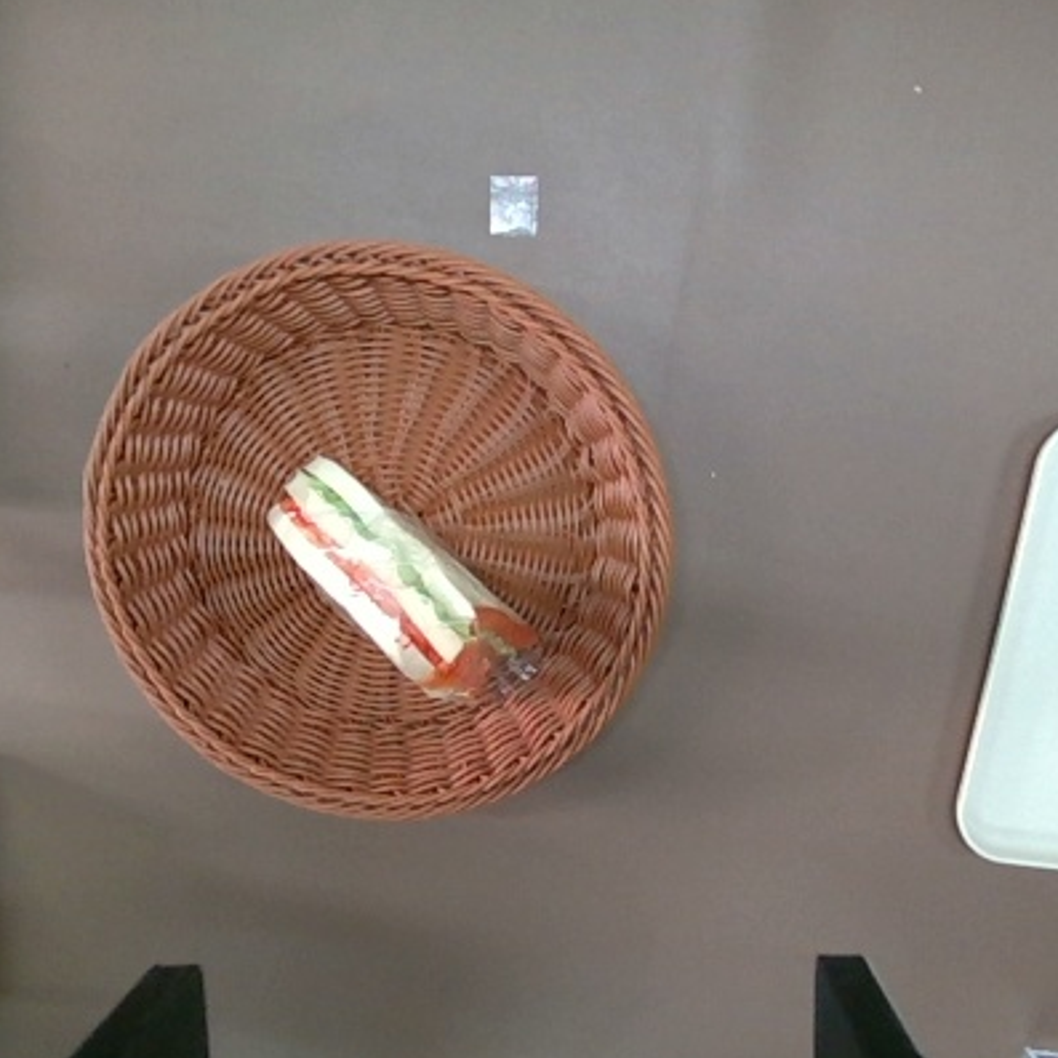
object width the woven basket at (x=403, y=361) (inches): 11.4
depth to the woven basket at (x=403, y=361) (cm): 54.1
